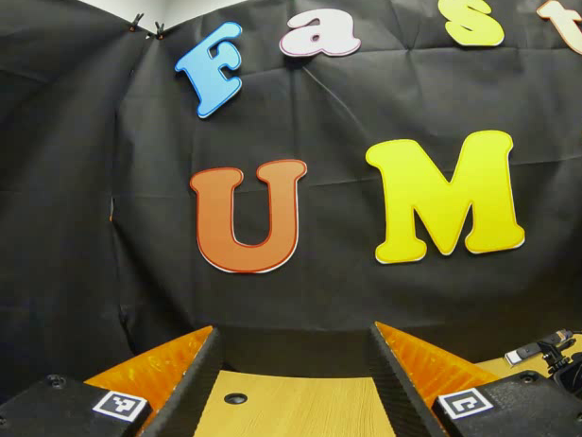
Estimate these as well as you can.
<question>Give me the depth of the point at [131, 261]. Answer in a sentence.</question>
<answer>The range from the camera to the point at [131, 261] is 73.7 cm.</answer>
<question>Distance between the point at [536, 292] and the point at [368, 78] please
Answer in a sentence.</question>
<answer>Taking depth into account, the point at [536, 292] and the point at [368, 78] are 72.4 cm apart.</answer>
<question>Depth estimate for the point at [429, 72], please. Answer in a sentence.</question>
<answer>From the viewpoint of this photo, the point at [429, 72] is 61.7 cm away.</answer>
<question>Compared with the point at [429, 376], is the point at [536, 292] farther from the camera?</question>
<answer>Yep.</answer>
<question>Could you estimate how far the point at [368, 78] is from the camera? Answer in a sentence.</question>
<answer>By my estimate, the point at [368, 78] is 66.7 cm from the camera.</answer>
